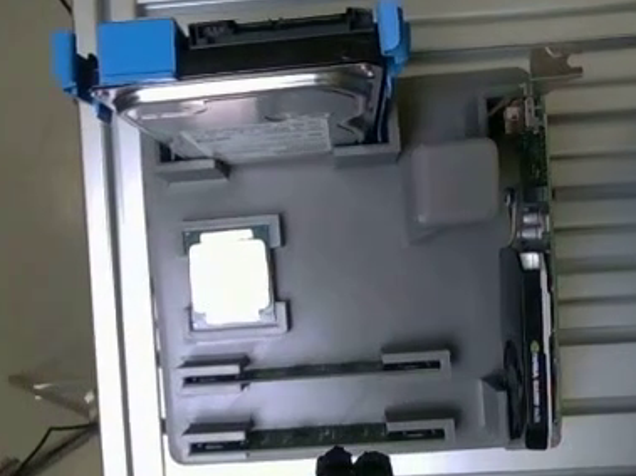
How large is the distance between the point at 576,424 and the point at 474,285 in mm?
100

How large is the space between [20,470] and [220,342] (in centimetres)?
34.7

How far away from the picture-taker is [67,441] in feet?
2.269

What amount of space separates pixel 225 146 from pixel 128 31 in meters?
0.097

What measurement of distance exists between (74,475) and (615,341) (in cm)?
114.2

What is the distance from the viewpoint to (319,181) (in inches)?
14.35

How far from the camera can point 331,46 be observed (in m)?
0.219

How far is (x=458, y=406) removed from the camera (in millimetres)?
352

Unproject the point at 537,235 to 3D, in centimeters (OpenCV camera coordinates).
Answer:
(9.5, -0.1, 29.0)

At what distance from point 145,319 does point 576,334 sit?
244 millimetres

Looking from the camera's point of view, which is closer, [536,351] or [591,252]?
[536,351]

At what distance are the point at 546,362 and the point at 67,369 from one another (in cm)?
113.0

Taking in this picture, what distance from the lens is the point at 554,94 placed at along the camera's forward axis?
14.71 inches

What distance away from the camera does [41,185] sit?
126.1 cm

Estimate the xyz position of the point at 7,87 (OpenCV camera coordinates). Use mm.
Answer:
(-597, -287, 1278)

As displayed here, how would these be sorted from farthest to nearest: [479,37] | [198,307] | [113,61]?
[479,37] > [198,307] > [113,61]

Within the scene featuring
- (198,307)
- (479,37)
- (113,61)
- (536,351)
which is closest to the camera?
(113,61)

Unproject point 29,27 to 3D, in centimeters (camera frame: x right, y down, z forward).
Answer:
(-55.2, -40.1, 128.1)

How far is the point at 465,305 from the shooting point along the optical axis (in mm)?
354

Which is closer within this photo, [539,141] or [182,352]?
[539,141]

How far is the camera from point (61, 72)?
0.706ft

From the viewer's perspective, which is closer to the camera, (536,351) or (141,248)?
(536,351)

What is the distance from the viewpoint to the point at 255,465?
0.369 metres
